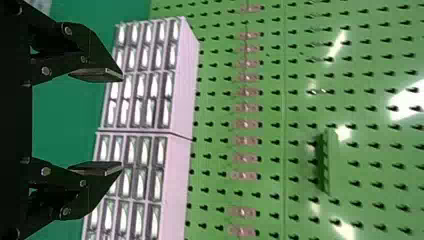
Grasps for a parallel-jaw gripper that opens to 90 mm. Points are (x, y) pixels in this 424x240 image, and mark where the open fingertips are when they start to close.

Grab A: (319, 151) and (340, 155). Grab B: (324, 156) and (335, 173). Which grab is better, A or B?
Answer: A

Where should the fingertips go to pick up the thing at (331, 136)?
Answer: [[320, 161], [340, 162]]

